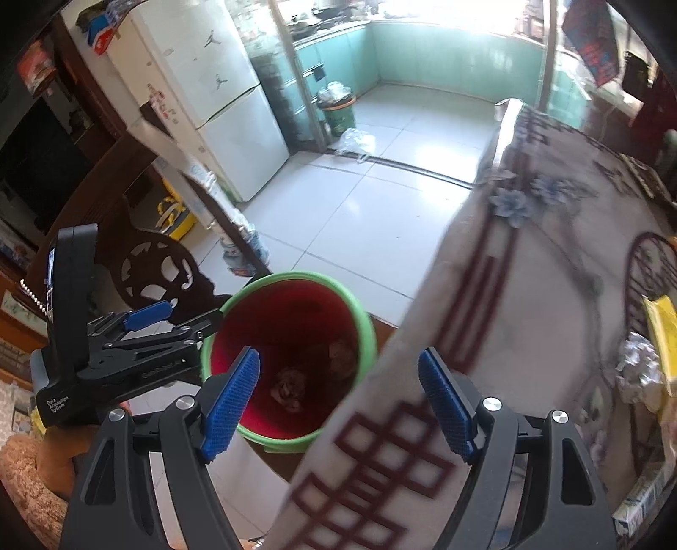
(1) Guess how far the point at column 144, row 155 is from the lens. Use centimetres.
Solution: 31 cm
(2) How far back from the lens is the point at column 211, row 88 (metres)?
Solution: 0.91 m
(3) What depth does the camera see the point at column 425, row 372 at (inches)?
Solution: 4 in
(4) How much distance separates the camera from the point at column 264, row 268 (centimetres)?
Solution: 60 cm
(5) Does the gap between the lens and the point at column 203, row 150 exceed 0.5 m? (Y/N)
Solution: Y
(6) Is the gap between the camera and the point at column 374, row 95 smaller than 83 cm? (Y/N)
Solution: N
